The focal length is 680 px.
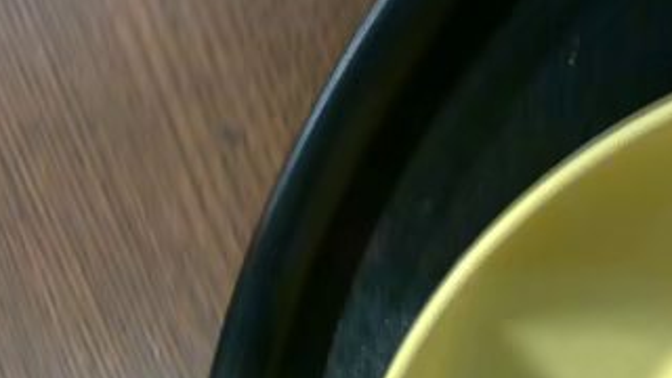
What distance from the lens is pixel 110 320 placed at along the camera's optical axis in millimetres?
127

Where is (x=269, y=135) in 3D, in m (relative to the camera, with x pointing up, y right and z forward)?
(0.009, -0.011, 0.120)

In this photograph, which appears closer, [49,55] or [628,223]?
[628,223]

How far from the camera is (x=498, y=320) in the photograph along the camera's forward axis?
107mm

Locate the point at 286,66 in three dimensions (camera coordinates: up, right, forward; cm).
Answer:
(2.1, -0.8, 11.8)

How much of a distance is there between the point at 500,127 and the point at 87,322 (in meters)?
0.083

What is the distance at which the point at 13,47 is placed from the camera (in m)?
0.123

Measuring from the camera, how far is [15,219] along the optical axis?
0.127m

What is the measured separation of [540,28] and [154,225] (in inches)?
2.92

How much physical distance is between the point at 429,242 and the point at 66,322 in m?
0.070

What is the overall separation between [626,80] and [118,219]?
9.0 cm

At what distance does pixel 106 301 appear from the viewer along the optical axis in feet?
0.417

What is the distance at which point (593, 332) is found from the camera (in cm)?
10.7

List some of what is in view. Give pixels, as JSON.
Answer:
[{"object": "round black tray", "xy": [278, 311]}]

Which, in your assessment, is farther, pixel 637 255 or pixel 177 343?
pixel 177 343

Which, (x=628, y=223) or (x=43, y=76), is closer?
(x=628, y=223)

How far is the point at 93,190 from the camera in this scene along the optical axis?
0.125 meters

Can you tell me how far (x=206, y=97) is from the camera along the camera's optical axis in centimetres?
12.0
